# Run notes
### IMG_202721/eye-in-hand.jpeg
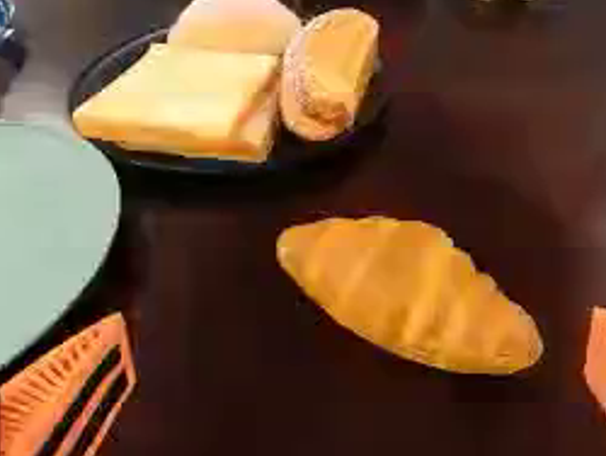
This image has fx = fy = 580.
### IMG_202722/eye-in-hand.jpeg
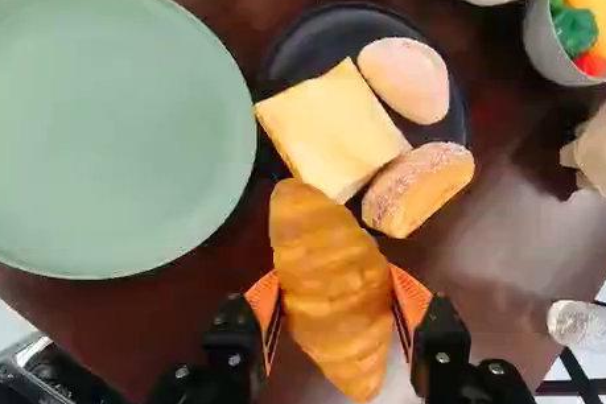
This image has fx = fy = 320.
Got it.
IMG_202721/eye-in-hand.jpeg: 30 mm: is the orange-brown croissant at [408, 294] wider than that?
yes

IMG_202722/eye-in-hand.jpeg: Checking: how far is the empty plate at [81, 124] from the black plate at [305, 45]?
approximately 221 mm

